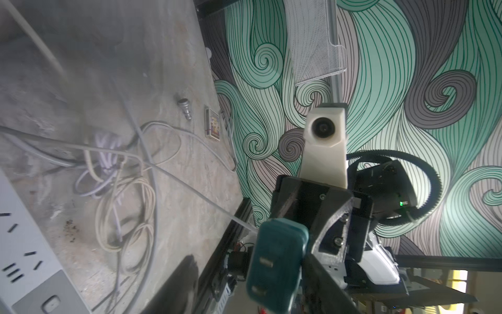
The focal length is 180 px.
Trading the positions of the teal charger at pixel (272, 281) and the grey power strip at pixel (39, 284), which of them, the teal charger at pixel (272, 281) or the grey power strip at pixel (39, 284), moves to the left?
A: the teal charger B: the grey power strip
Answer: A
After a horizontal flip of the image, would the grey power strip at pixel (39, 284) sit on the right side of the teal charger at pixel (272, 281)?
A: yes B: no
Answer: A
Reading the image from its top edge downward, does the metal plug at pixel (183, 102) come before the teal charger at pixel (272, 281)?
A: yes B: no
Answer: A
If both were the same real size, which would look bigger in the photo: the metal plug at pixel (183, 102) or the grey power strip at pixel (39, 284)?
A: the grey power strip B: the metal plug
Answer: A
